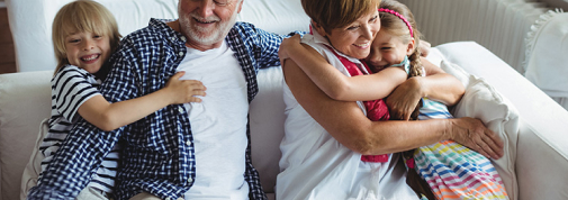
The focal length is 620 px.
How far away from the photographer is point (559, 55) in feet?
6.85

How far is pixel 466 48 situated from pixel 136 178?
1071mm

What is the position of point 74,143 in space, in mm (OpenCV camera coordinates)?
(-464, 96, 1358)

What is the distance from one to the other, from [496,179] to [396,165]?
24cm

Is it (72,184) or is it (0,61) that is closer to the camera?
(72,184)

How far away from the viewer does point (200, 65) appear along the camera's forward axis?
1609 millimetres

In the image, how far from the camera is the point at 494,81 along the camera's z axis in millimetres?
1741

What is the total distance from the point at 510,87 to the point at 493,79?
54 millimetres

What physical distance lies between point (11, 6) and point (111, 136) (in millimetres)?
1300

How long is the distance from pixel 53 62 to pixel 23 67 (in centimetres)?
12

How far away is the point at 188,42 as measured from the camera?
1618mm

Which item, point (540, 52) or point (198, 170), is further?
point (540, 52)

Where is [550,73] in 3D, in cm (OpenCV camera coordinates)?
(90, -9, 213)

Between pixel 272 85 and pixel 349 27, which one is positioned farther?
pixel 272 85

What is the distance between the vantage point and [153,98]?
144 centimetres

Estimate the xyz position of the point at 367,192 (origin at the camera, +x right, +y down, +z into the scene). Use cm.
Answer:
(20, 22, 149)

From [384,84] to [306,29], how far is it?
1440 millimetres

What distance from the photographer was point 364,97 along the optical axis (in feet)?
4.73

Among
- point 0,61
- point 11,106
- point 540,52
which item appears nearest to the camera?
point 11,106

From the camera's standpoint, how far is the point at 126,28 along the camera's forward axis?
263 centimetres

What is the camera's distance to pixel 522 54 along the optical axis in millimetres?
2370

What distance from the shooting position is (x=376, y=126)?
1463mm

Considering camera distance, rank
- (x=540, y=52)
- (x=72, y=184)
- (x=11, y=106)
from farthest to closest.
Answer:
(x=540, y=52) > (x=11, y=106) > (x=72, y=184)
